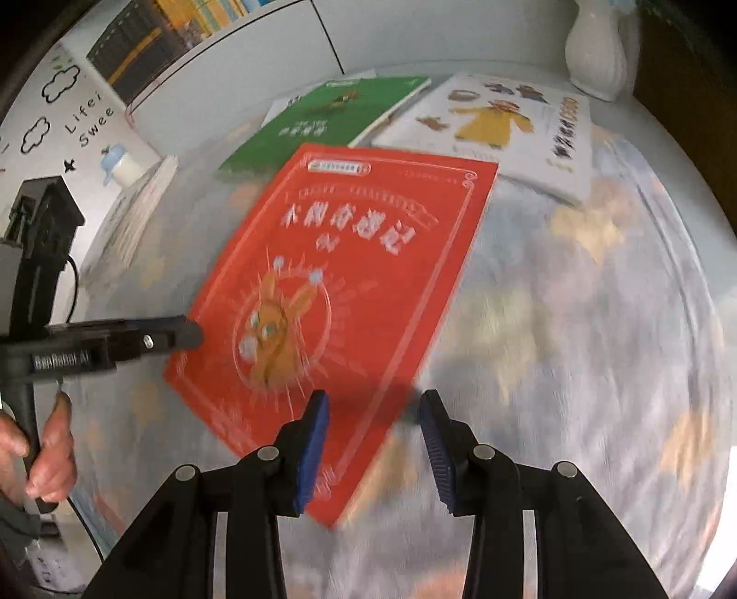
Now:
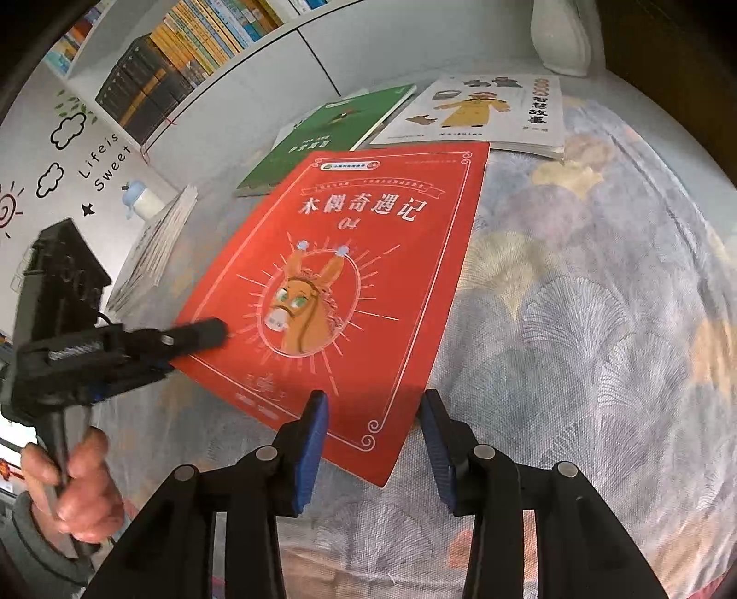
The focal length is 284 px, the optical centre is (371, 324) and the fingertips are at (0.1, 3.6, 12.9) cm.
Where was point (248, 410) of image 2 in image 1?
[219, 435]
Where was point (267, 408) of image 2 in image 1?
[236, 438]
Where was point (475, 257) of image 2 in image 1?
[475, 316]
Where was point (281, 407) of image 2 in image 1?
[248, 440]
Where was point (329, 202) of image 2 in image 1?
[310, 211]
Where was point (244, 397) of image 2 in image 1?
[214, 421]
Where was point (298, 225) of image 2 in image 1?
[275, 237]
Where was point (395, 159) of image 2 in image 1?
[390, 166]
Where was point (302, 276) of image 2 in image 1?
[274, 300]
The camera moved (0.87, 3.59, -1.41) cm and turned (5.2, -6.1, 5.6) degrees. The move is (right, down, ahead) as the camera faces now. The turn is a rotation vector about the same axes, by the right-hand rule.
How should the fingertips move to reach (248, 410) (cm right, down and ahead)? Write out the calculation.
In image 1: (219, 435)
Lens distortion: too large to triangulate
Depth by eye ≈ 13.6 cm
Right of the camera ≈ -6.6 cm
Down from the camera ≈ 4.6 cm
Offset = (right, down, depth) - fingertips = (-6.6, 4.6, 13.6) - (0.1, 3.6, 12.9) = (-6.7, 1.0, 0.7) cm
Is that point where the fingertips would close? no
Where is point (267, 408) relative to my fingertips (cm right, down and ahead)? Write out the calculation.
In image 1: (236, 438)
Lens distortion: too large to triangulate
Depth by eye ≈ 13.4 cm
Right of the camera ≈ -5.3 cm
Down from the camera ≈ 4.3 cm
Offset = (right, down, depth) - fingertips = (-5.3, 4.3, 13.4) - (0.1, 3.6, 12.9) = (-5.4, 0.7, 0.5) cm
Is that point where the fingertips would close? no
